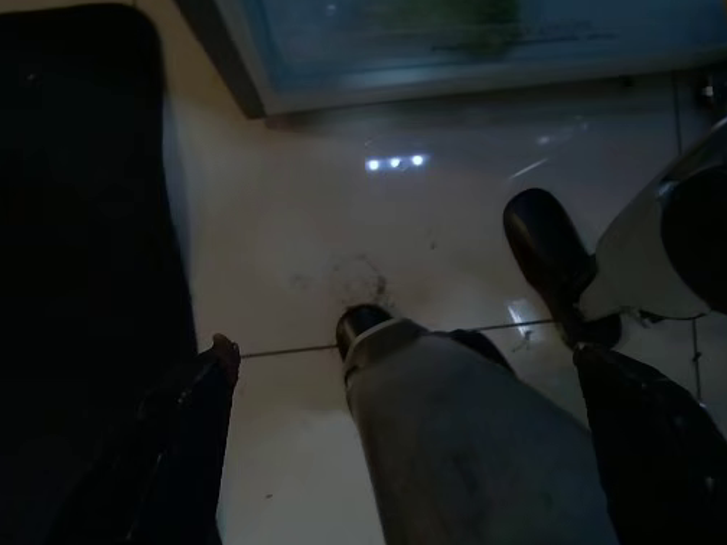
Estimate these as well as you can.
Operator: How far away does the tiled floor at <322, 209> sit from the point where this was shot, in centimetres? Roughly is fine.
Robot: The camera is 62 centimetres from the tiled floor at <322, 209>.
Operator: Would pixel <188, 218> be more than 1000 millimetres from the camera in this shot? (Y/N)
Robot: N
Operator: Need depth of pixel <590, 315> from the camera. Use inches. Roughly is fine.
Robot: Estimated at 23 inches.
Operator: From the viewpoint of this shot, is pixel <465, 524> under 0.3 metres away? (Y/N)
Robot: Y
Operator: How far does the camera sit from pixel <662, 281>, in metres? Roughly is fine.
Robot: The camera is 0.34 metres from pixel <662, 281>.
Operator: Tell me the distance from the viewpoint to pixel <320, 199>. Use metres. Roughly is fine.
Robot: 0.62 metres, roughly.
